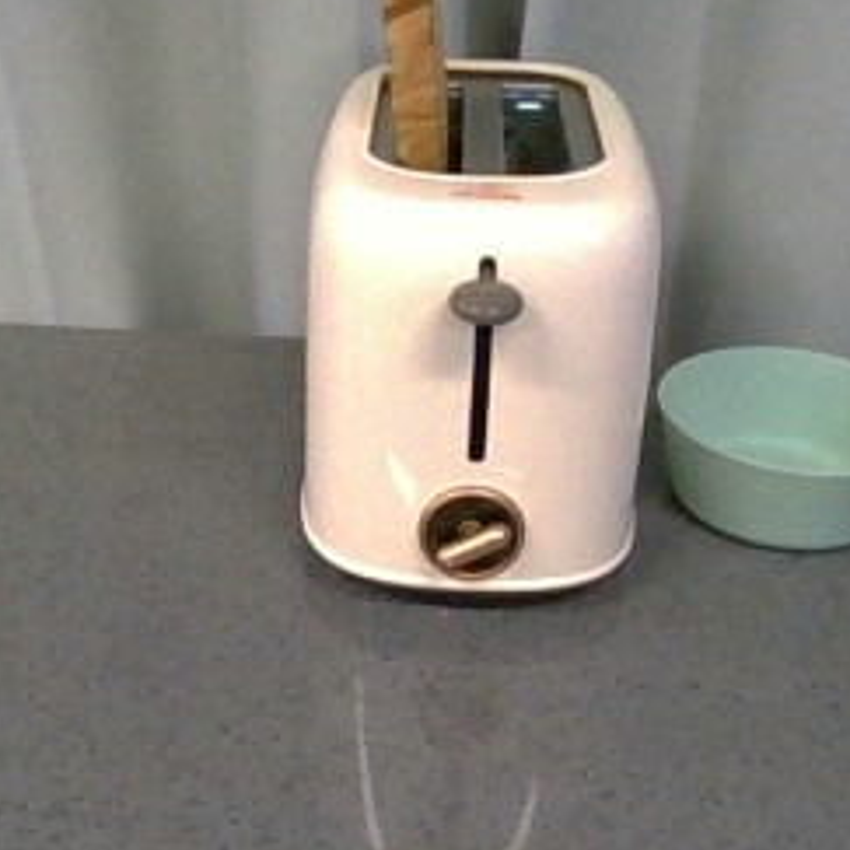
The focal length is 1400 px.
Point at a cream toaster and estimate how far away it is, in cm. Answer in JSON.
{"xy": [484, 295], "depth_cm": 45.7}
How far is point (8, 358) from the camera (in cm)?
77.0
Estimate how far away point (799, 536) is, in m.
0.58
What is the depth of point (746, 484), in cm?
57.5
